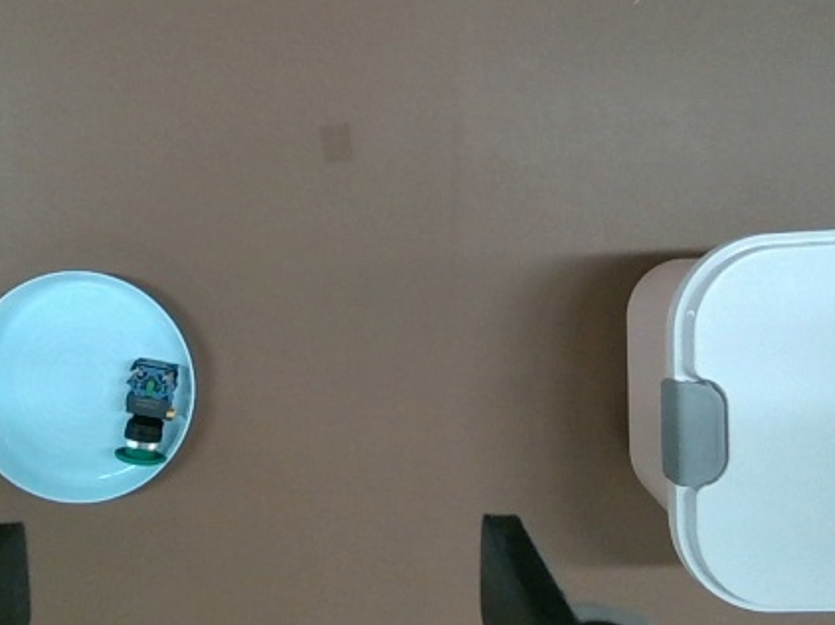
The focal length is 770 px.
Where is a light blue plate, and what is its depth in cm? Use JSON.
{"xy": [48, 360], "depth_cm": 61.3}
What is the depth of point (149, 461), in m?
0.59
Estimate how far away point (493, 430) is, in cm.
61.6
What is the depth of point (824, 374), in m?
0.46
